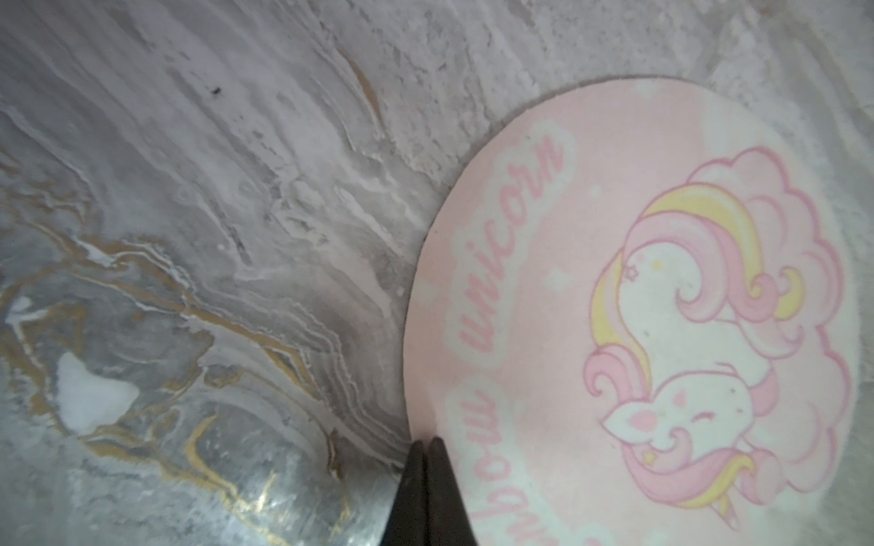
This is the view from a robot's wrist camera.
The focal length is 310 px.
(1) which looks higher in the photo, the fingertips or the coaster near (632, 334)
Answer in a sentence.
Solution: In the photo, the coaster near (632, 334) appears higher than the fingertips.
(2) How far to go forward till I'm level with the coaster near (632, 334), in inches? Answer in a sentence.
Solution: The forward distance from the fingertips along the gripper's axis to the coaster near (632, 334) is 1.0 inches.
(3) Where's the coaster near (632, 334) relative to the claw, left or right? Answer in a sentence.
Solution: In this image, the coaster near (632, 334) sits on the gripper's right.
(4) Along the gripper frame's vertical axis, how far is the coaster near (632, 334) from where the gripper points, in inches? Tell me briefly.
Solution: It's 0.9 inches up.
